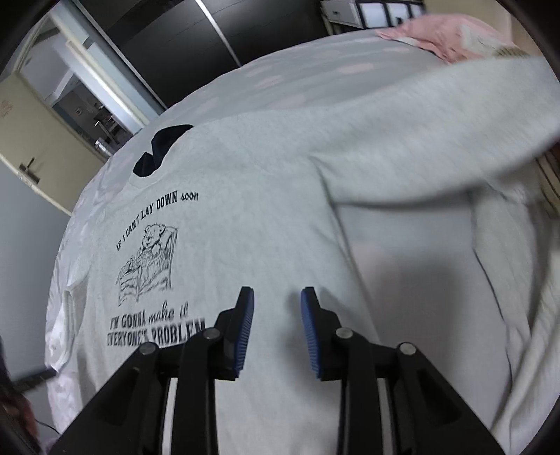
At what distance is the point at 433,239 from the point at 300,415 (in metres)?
0.178

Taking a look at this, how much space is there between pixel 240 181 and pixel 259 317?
0.153 meters

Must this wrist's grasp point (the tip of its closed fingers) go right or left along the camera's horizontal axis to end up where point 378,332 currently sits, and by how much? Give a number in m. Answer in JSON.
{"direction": "right", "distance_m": 0.073}

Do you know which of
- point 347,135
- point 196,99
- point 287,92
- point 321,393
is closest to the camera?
point 321,393

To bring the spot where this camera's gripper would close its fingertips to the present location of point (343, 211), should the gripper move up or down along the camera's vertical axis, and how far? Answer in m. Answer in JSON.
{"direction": "up", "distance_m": 0.057}

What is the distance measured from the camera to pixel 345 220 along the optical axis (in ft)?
0.611

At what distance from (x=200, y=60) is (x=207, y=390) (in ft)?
5.928

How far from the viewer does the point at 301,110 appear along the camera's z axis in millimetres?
275

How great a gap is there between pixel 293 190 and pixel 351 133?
0.284 feet

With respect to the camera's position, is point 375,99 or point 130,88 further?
point 130,88

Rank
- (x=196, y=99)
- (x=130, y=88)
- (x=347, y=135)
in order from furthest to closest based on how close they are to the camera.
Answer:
(x=130, y=88) → (x=196, y=99) → (x=347, y=135)

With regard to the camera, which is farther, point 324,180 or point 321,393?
point 324,180

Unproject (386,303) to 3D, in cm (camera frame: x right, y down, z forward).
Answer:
(8.2, 5.3, 14.2)

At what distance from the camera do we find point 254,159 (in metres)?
0.250

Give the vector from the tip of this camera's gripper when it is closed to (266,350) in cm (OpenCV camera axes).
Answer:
(-1.1, 5.9, 2.7)

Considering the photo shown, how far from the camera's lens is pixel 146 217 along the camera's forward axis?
0.298m

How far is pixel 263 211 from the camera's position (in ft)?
0.705

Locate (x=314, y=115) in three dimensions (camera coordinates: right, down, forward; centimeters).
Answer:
(5.1, -16.6, 26.5)

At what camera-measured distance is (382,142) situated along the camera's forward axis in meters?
0.181

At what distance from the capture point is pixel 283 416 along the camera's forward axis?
124 millimetres

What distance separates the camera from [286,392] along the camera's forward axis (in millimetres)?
134

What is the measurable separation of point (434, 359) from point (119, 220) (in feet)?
1.632

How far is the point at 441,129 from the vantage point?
0.141 meters

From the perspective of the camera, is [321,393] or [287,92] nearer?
[321,393]

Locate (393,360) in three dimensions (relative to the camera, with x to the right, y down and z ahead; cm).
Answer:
(4.5, 4.9, 6.4)

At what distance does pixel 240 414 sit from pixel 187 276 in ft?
0.505

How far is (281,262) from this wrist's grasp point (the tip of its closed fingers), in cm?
5.9
